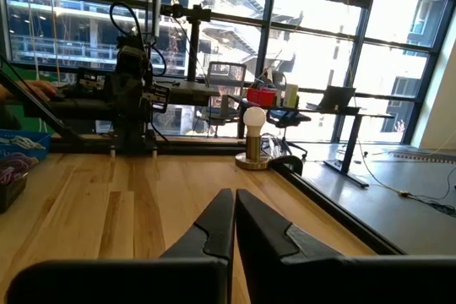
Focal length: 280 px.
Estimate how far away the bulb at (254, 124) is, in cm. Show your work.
Physical size ≈ 7.7 cm
Opposite edges: (254, 106), (254, 136)
Size in the image = 136 - 106 = 30 px
Depth = focal length * physical size / size in the image = 280 * 7.7 / 30 = 71.9 cm
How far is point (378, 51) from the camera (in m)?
4.068
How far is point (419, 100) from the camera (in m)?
4.504
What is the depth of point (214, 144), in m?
0.844
